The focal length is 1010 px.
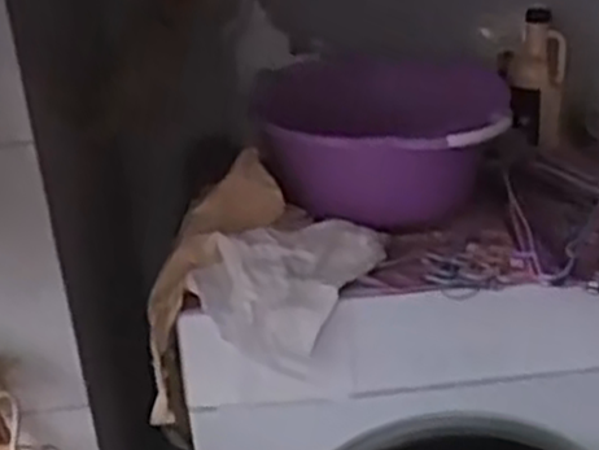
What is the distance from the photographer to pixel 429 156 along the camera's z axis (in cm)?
120.4

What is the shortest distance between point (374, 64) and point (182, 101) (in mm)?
402

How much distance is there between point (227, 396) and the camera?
1.150m

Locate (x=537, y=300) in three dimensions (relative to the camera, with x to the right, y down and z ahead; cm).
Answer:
(27.2, 8.6, 114.2)

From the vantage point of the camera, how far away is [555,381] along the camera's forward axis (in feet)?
3.926

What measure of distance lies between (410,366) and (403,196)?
0.233 meters

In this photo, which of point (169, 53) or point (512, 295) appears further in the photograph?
point (169, 53)

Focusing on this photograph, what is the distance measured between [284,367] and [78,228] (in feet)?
3.087

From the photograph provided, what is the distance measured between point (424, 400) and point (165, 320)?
31.8cm

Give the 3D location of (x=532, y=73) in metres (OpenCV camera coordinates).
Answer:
(0.348, -0.227, 1.512)

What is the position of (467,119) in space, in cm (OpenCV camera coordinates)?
(21.6, -13.5, 130.0)

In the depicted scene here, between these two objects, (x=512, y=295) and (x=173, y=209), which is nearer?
(x=512, y=295)

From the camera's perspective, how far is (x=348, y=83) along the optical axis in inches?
55.16

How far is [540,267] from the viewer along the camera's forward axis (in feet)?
3.690

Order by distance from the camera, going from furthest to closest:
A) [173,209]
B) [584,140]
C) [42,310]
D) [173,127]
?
[173,209]
[173,127]
[584,140]
[42,310]

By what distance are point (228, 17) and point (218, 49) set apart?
7.7 centimetres

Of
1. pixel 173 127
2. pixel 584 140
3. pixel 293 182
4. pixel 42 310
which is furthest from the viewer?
pixel 173 127

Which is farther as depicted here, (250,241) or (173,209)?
(173,209)

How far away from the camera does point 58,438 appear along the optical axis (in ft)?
3.640

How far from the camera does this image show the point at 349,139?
119.9 centimetres

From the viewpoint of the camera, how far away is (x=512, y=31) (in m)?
1.774

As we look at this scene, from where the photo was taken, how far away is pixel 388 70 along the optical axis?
1.398 metres

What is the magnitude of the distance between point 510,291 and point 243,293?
30.3 cm
